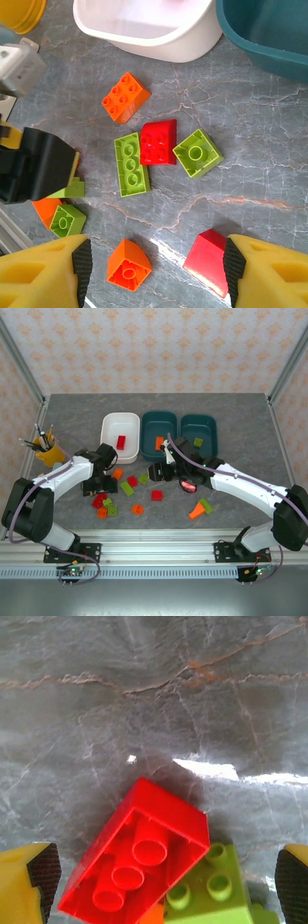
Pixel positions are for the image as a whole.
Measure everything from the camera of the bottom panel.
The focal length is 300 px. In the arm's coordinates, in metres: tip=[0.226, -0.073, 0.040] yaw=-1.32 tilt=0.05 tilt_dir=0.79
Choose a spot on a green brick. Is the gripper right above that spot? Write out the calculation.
Green brick: pixel (208, 890)
Where the gripper would land: (168, 834)
Offset right in the image ≈ 0.014 m
Offset up in the image ≈ -0.021 m
Image right, in the arm's axes = (cos(yaw), sin(yaw)) = (cos(-1.32), sin(-1.32)) = (0.248, -0.969)
Image up, in the arm's axes = (-sin(yaw), cos(yaw)) = (0.969, 0.248)
Move = offset right × image right + offset up × image up = 0.014 × (0.248, -0.969) + (-0.021) × (0.969, 0.248) = (-0.017, -0.019) m
Target = tip + move = (0.226, -0.073) + (-0.017, -0.019) = (0.209, -0.092) m
Length of the move = √((-0.017)² + (-0.019)²) = 0.025 m
Lined up (within 0.02 m)? 0.025 ≥ 0.02, so no
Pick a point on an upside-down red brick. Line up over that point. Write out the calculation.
Upside-down red brick: pixel (133, 864)
Where the gripper would land: (168, 834)
Offset right in the image ≈ -0.013 m
Offset up in the image ≈ -0.013 m
Image right, in the arm's axes = (cos(yaw), sin(yaw)) = (cos(-1.32), sin(-1.32)) = (0.248, -0.969)
Image up, in the arm's axes = (-sin(yaw), cos(yaw)) = (0.969, 0.248)
Move = offset right × image right + offset up × image up = -0.013 × (0.248, -0.969) + (-0.013) × (0.969, 0.248) = (-0.016, 0.009) m
Target = tip + move = (0.226, -0.073) + (-0.016, 0.009) = (0.210, -0.064) m
Length of the move = √((-0.016)² + 0.009²) = 0.018 m
Already lined up (within 0.02 m)? 0.018 < 0.02, so yes
